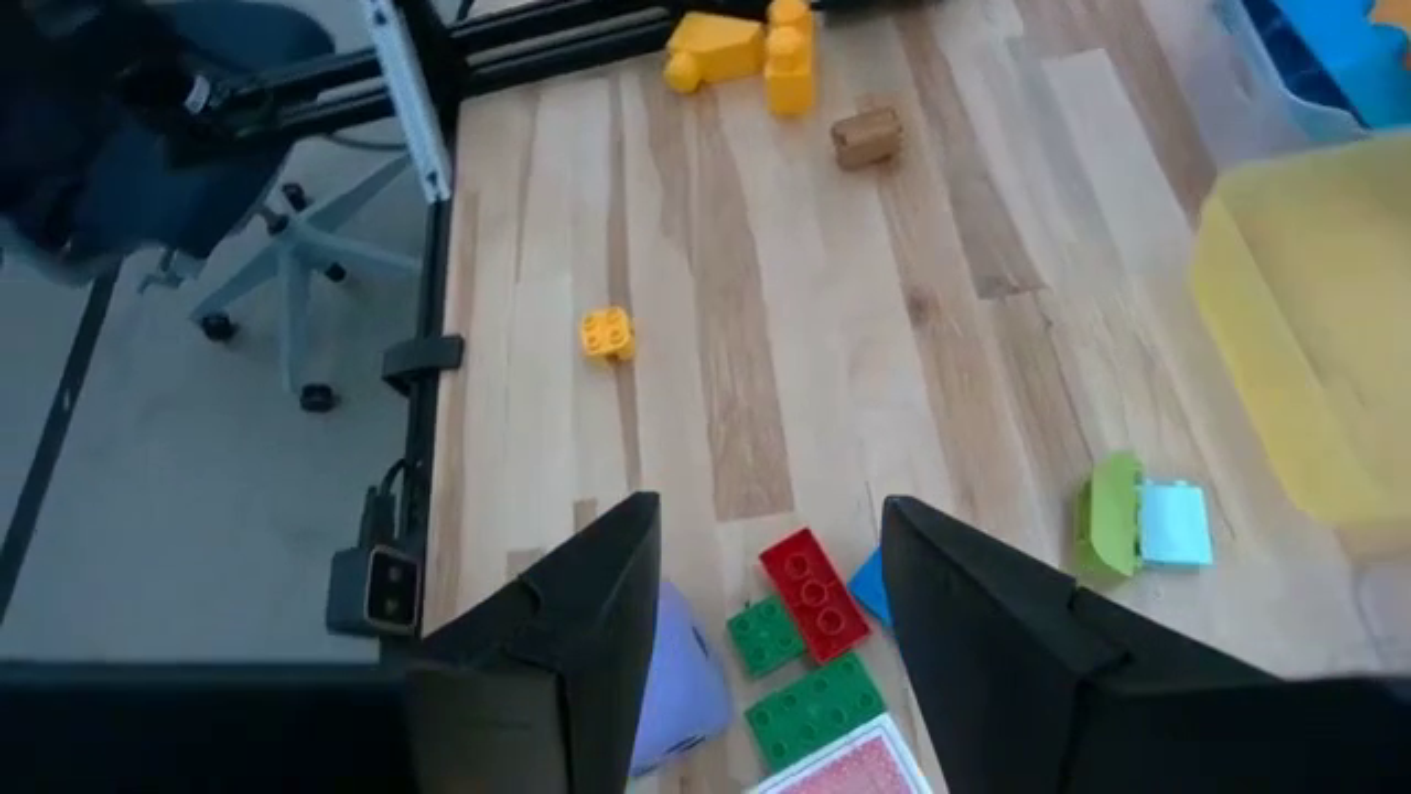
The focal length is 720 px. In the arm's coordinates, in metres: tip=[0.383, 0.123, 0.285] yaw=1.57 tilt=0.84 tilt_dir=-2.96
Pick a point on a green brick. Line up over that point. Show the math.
Green brick: pixel (825, 704)
Spot straight below the gripper: (844, 684)
Error right in the picture ~ -0.010 m
Error up in the picture ~ -0.009 m
Picture right, in the arm's axes = (cos(yaw), sin(yaw)) = (cos(1.57), sin(1.57)) = (0.001, 1.000)
Picture up, in the arm's axes = (-sin(yaw), cos(yaw)) = (-1.000, 0.001)
Move = error right * picture right + error up * picture up = -0.010 * (0.001, 1.000) + (-0.009) * (-1.000, 0.001) = (0.009, -0.010) m
Goal = tip + move = (0.383, 0.123) + (0.009, -0.010) = (0.392, 0.113) m
Distance to move = sqrt(0.009**2 + (-0.010)**2) = 0.013 m
Lined up before the move (within 0.02 m)? 0.013 < 0.02, so yes
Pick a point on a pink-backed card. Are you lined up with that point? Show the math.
Pink-backed card: pixel (874, 757)
Spot straight below the gripper: (844, 684)
Error right in the picture ~ 0.011 m
Error up in the picture ~ -0.033 m
Picture right, in the arm's axes = (cos(yaw), sin(yaw)) = (cos(1.57), sin(1.57)) = (0.001, 1.000)
Picture up, in the arm's axes = (-sin(yaw), cos(yaw)) = (-1.000, 0.001)
Move = error right * picture right + error up * picture up = 0.011 * (0.001, 1.000) + (-0.033) * (-1.000, 0.001) = (0.033, 0.011) m
Goal = tip + move = (0.383, 0.123) + (0.033, 0.011) = (0.416, 0.134) m
Distance to move = sqrt(0.033**2 + 0.011**2) = 0.035 m
Lined up (within 0.02 m)? 0.035 >= 0.02, so no
